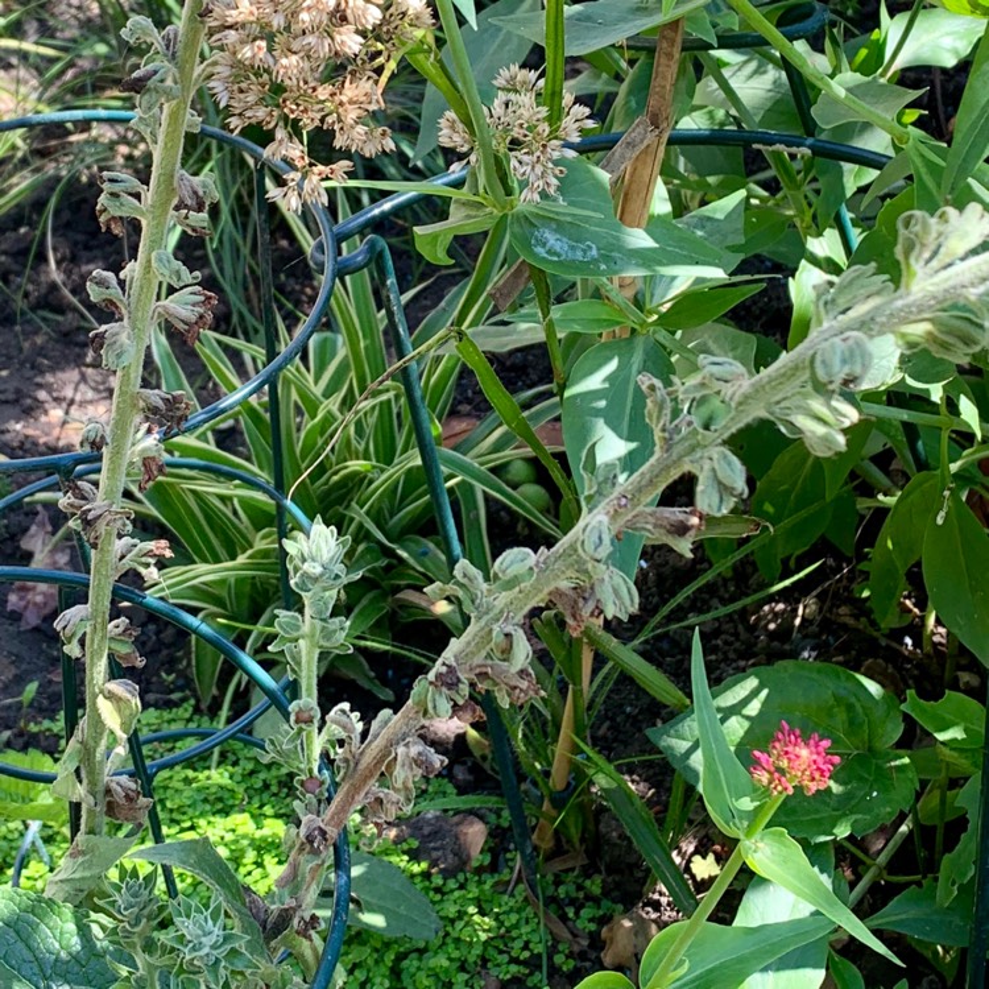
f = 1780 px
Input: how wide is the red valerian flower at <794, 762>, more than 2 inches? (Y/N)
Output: N.
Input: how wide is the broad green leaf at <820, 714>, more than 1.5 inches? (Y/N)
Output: Y.
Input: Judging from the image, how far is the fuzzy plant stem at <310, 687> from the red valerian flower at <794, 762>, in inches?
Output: ~7.0 inches.
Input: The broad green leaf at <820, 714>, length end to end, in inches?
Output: ~5.1 inches.
